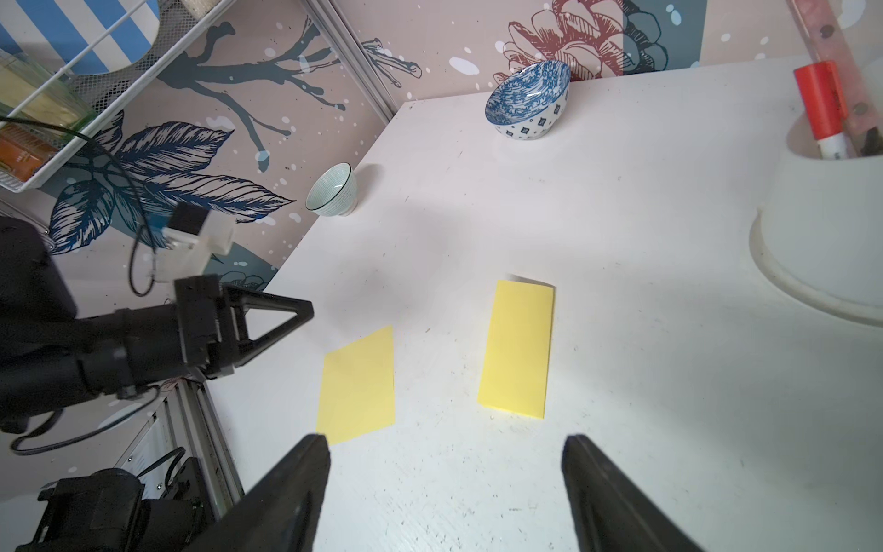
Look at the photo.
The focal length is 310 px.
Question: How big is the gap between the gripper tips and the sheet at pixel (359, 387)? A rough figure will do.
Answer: 32 centimetres

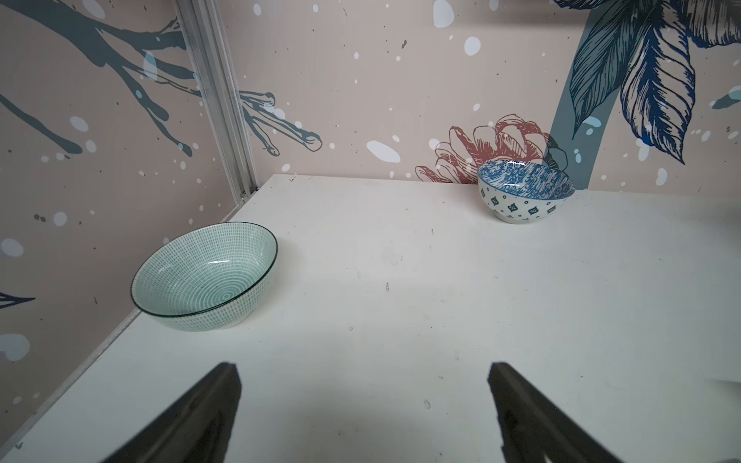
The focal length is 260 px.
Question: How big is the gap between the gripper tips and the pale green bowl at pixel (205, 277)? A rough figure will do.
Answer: 23 centimetres

